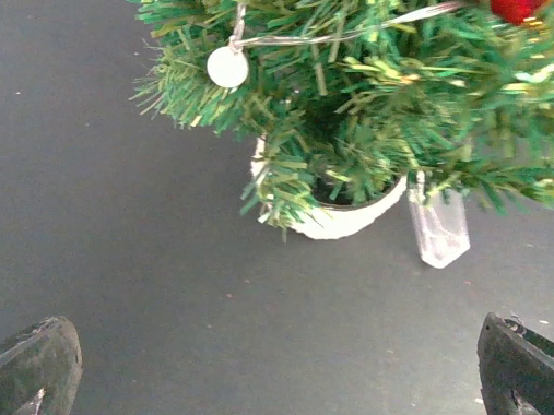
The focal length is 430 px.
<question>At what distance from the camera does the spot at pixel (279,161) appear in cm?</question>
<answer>Approximately 17.4 centimetres.</answer>
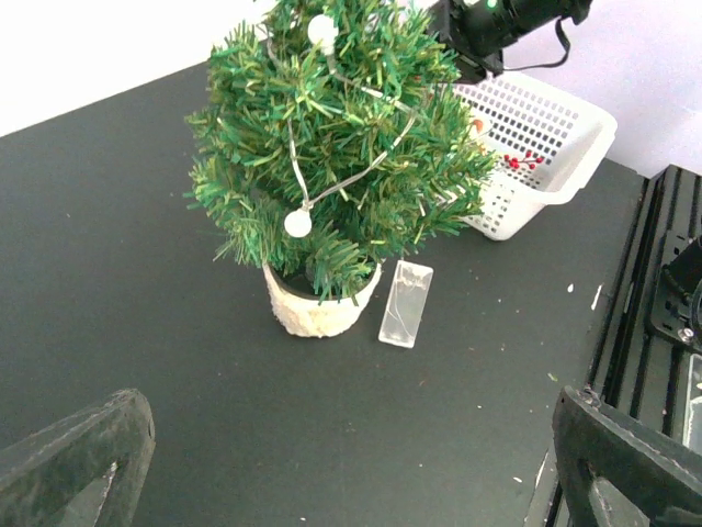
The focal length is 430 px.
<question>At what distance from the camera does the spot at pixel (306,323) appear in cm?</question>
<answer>Approximately 37.3 centimetres.</answer>
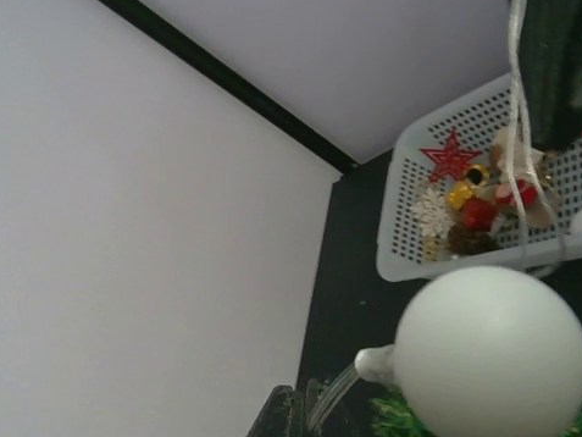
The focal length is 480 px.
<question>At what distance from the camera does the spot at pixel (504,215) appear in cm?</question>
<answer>Approximately 62.3 centimetres.</answer>
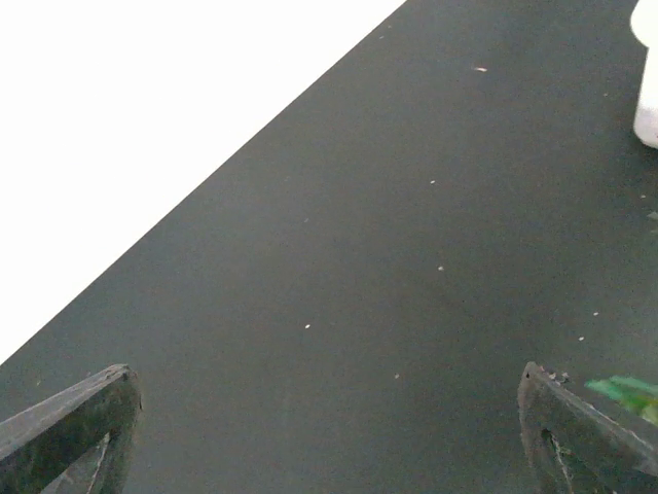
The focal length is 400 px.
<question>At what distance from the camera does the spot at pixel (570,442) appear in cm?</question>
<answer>Approximately 7.5 centimetres.</answer>
